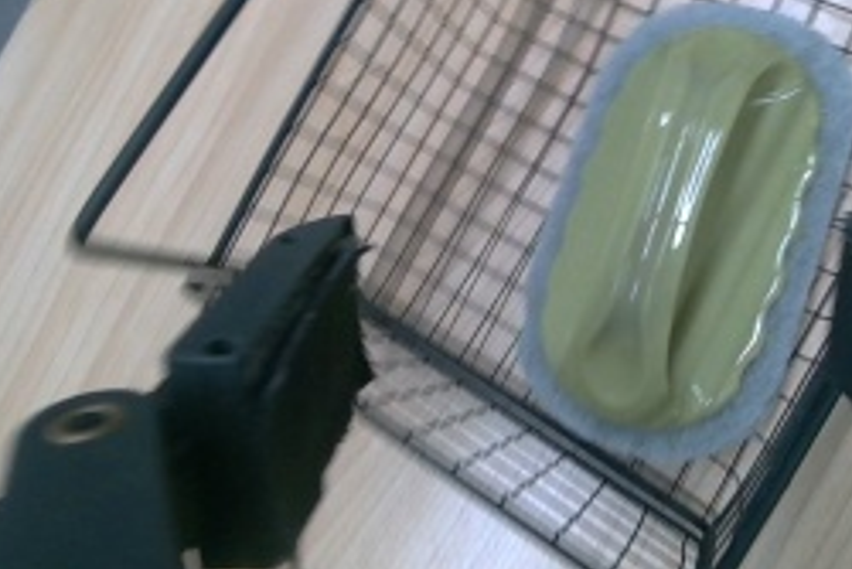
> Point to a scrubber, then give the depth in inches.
(690, 236), 8 inches
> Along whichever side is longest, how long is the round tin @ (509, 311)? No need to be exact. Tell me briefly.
The camera can't see the round tin from here.
